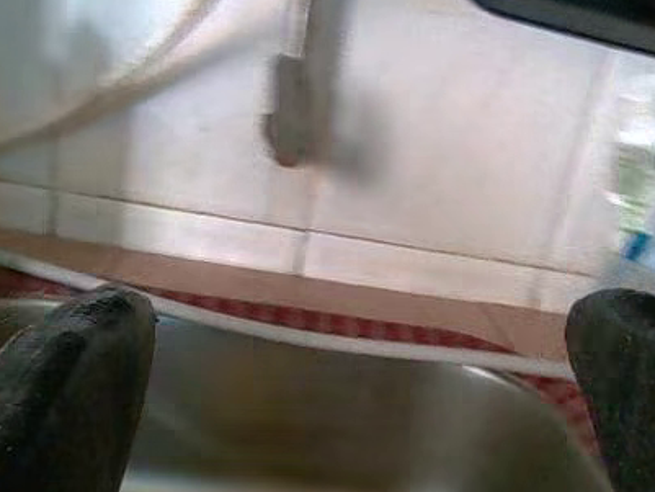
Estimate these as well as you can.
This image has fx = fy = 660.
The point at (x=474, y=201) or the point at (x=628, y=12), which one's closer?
the point at (x=628, y=12)

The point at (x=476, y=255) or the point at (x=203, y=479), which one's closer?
the point at (x=203, y=479)

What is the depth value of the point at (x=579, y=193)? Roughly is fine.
approx. 50 cm

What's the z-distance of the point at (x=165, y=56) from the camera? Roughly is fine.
approx. 45 cm

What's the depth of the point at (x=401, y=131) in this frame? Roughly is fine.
approx. 48 cm

